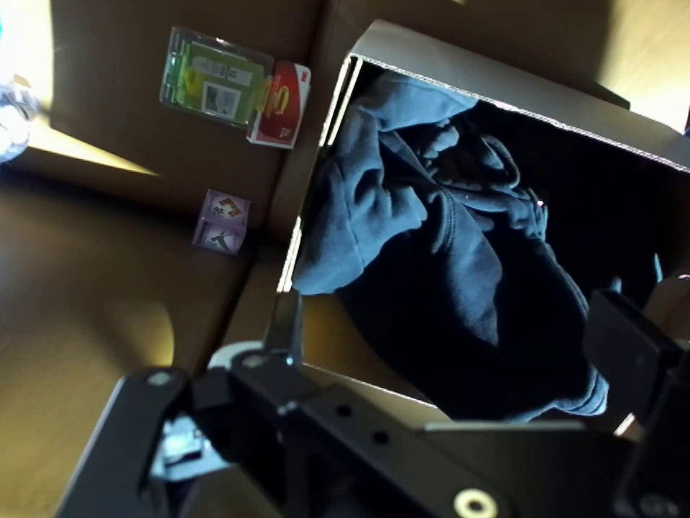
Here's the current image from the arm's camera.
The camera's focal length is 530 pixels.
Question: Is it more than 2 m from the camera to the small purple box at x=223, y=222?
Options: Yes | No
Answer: No

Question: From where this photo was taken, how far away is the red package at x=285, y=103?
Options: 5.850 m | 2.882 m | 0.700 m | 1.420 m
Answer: 0.700 m

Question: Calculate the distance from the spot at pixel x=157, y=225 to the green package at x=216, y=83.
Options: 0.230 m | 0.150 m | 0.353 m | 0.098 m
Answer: 0.230 m

